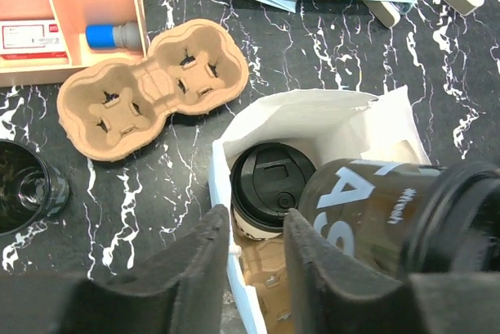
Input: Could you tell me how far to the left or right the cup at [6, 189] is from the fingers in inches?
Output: Left 11.4 inches.
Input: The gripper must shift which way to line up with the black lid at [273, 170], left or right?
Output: Right.
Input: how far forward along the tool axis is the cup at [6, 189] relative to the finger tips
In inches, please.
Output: ~6.2 inches.
